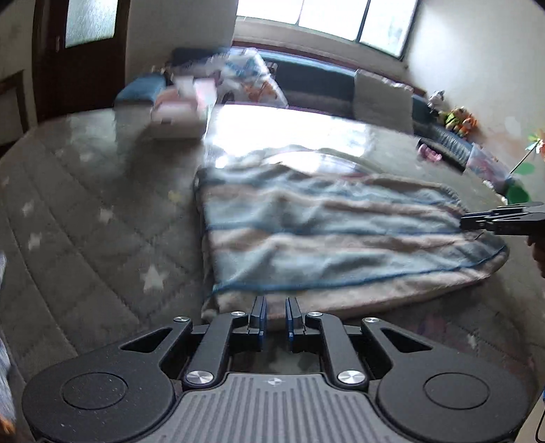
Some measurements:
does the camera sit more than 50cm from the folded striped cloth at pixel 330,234 Nope.
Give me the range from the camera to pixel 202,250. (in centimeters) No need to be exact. 21cm.
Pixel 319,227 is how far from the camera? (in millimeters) 254mm.
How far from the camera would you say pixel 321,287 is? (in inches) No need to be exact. 8in.
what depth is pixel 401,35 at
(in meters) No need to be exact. 2.28m.
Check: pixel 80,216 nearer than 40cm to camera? Yep.
